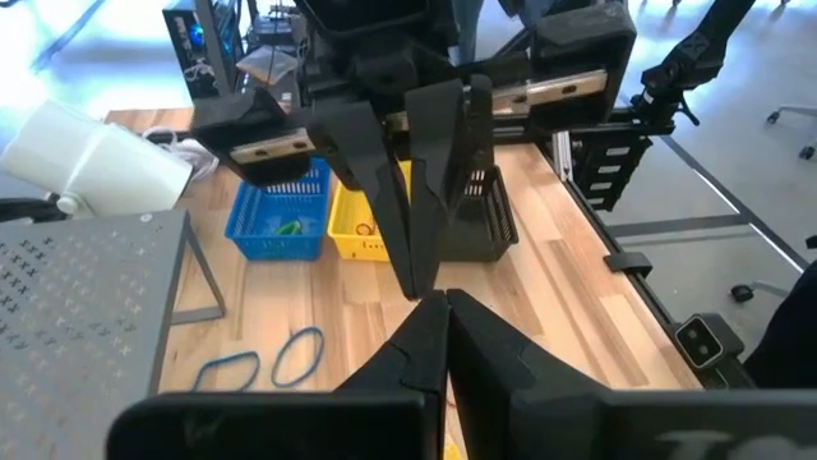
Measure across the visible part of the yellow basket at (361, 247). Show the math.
Real size ≈ 9.7 cm
Edge pixels: (337, 190), (364, 259)
Size in the image = √((364 − 337)² + (259 − 190)²) = 74 px
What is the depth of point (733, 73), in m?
3.173
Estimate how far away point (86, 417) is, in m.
0.235
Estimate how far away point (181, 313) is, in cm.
46.1
